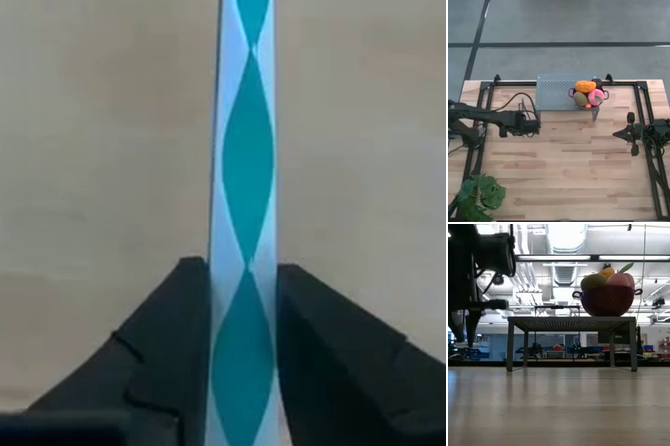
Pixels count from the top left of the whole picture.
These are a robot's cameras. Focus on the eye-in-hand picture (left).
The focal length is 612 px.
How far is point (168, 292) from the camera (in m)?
0.092
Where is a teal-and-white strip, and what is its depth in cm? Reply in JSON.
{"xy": [247, 119], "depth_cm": 10.3}
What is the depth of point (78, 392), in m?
0.062
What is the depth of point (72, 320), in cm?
16.1
